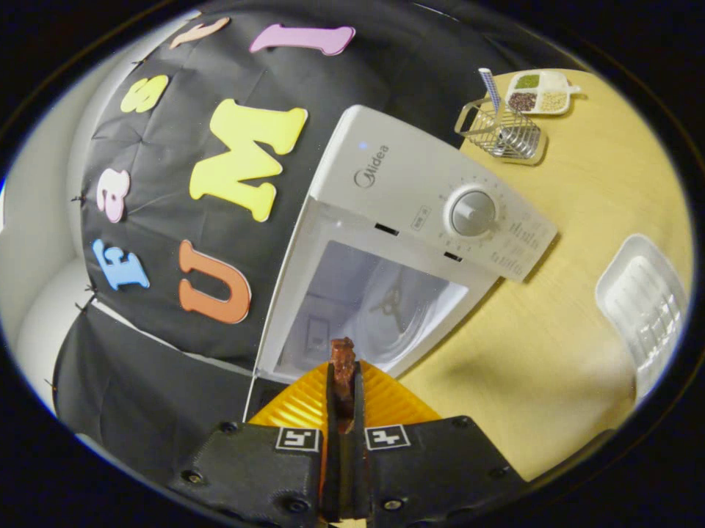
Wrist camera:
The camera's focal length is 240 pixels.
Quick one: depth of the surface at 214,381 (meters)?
0.716 m.
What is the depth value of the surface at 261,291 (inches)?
27.3 in.
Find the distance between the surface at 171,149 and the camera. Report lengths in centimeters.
49.2 cm.
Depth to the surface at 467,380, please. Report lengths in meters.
0.224 m.
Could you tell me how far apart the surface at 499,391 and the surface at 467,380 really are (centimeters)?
5.3 cm.
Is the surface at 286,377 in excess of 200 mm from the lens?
Yes.
